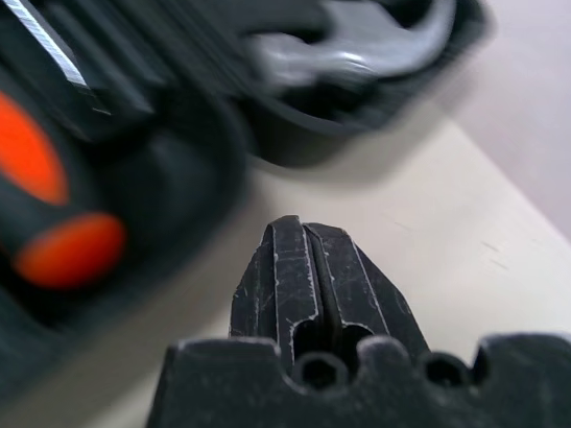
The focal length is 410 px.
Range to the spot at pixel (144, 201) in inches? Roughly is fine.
4
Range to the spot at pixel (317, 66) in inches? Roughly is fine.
6
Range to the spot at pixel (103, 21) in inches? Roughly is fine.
5
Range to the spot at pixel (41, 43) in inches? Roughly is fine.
5
